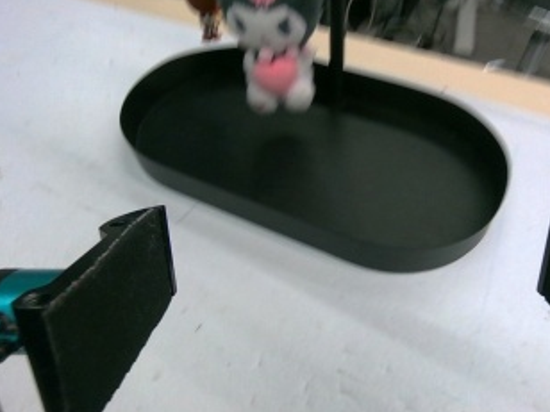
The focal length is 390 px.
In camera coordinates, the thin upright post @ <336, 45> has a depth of 0.300 m.
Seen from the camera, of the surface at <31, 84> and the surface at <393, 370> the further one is the surface at <31, 84>.
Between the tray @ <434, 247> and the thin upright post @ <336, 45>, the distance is 0.179 m.
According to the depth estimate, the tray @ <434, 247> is 0.211 m from the camera.
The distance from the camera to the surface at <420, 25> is 1.545 m.
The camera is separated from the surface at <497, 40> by 1.478 m.
